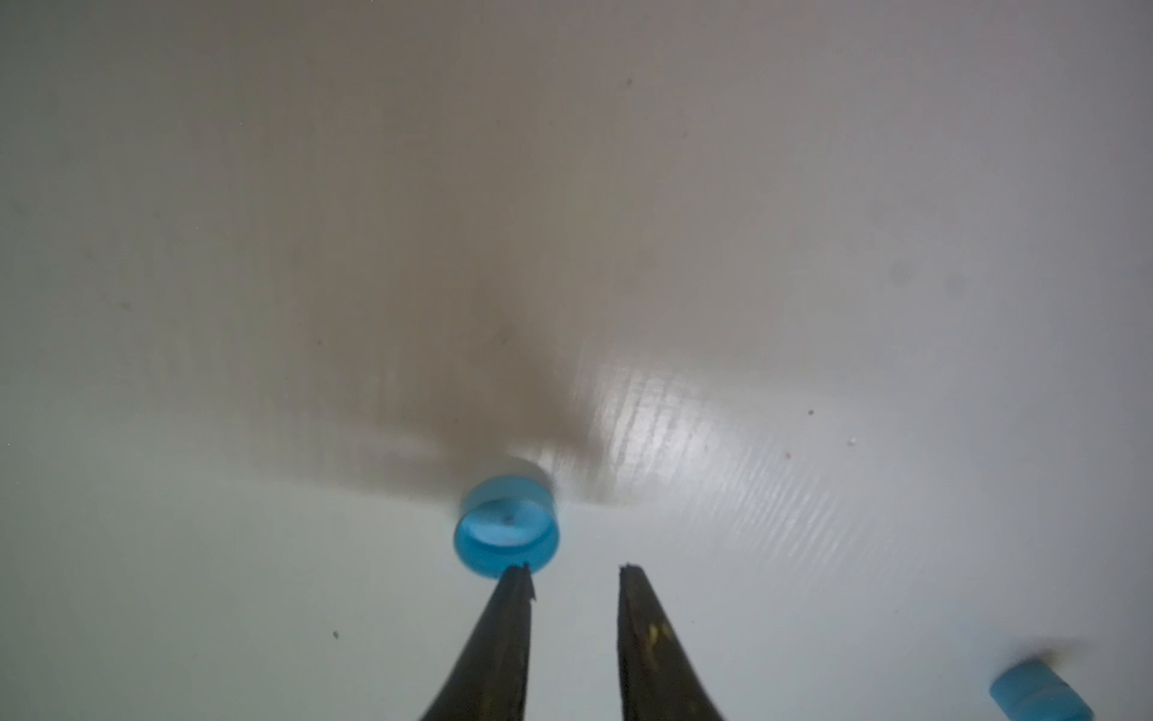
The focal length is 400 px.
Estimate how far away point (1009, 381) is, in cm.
10.4
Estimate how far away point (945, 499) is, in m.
0.12
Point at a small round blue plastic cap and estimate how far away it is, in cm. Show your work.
Location: (505, 525)
Endpoints: (454, 533), (556, 520)
Span in pixels = sqrt((556 - 454)^2 + (533 - 520)^2) = 103 px
Physical span ≈ 2.6 cm
Distance from the camera = focal length * physical span / span in pixels = 400 * 2.6 / 103 = 10.1 cm
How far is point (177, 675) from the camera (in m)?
0.12
